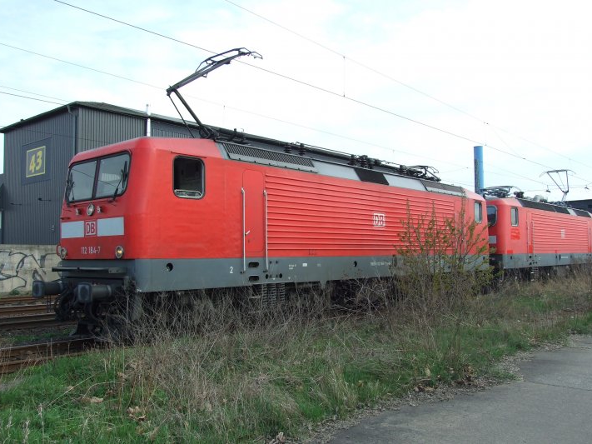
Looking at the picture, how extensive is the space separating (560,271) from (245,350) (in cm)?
1965

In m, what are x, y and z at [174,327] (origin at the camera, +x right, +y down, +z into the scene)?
(-1.78, 1.55, 7.47)

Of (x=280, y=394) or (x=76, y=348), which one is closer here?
(x=280, y=394)

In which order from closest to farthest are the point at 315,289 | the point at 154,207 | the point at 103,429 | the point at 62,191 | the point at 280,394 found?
the point at 103,429 < the point at 280,394 < the point at 154,207 < the point at 315,289 < the point at 62,191

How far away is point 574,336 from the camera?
28.6ft

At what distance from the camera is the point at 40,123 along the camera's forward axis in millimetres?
26066

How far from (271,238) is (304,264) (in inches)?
37.2

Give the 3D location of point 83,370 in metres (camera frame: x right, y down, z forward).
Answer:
(-2.35, 1.64, 5.67)

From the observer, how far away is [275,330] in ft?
22.2

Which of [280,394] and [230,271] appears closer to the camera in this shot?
[280,394]

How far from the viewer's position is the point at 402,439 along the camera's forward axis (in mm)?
4179

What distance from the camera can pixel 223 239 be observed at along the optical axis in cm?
832

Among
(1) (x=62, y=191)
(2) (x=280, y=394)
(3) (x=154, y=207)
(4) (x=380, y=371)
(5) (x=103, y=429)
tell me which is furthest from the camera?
(1) (x=62, y=191)

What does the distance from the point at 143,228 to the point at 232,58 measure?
3.99 m

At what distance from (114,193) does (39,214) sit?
21345 mm

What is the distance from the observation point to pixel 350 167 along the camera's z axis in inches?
445

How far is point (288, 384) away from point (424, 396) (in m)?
1.44

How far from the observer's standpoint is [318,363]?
19.4 feet

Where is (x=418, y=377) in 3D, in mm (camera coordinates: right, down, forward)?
(1369, 1741, 5652)

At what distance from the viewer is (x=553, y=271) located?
21586 mm

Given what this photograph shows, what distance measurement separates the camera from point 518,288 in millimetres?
14159

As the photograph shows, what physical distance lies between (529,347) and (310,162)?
5.21m

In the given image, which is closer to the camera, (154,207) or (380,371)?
(380,371)
